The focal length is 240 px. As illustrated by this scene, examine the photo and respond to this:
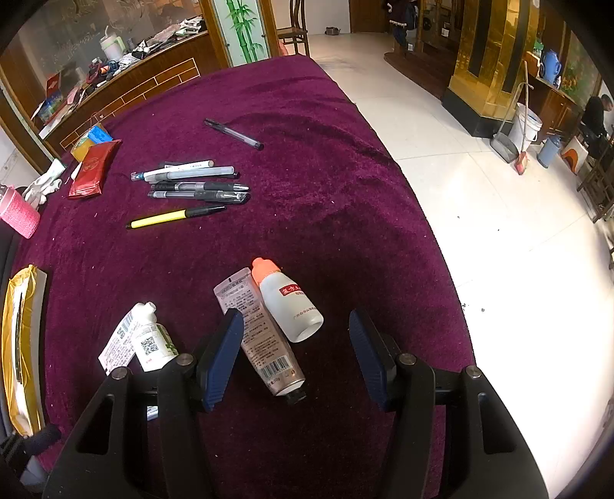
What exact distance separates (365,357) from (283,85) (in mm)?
435

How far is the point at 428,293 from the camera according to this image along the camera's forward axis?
163 mm

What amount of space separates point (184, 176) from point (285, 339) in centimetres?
22.1

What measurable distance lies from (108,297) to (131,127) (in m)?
0.427

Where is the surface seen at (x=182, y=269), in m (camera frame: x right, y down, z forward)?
(-0.107, 0.015, 0.207)

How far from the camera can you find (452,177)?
112.4 cm

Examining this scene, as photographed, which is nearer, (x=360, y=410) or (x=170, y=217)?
(x=360, y=410)

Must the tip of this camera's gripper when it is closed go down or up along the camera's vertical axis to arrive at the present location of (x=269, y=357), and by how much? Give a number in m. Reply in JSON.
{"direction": "down", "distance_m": 0.033}

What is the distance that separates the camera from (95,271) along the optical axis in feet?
0.738

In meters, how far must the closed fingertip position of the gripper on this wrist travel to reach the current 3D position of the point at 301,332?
0.023

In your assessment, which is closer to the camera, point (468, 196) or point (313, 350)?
point (313, 350)

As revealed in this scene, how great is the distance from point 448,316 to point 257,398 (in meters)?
0.158

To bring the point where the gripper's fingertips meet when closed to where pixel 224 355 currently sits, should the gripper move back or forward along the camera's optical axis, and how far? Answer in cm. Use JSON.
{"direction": "back", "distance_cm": 4.3}

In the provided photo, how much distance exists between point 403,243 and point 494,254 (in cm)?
114.0

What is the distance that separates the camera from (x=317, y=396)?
0.472ft

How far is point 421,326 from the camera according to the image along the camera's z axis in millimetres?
153

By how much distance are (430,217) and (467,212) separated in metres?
0.257

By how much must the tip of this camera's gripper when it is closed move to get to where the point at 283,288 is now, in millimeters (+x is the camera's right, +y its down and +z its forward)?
(-9, -12, 30)

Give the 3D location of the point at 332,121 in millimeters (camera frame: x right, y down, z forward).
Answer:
(47, -167, 265)

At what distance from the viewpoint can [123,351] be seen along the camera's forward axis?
16.8 centimetres

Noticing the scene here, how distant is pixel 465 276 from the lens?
0.865 m

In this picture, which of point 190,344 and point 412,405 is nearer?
point 412,405

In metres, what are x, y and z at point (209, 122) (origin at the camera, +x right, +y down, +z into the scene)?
(-0.133, -0.203, 0.313)

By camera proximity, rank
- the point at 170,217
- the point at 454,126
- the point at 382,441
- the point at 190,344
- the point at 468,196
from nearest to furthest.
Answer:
the point at 382,441 < the point at 190,344 < the point at 170,217 < the point at 468,196 < the point at 454,126

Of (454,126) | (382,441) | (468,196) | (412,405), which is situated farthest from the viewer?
(454,126)

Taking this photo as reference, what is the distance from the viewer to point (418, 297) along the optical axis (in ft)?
0.535

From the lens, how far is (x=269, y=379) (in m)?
0.140
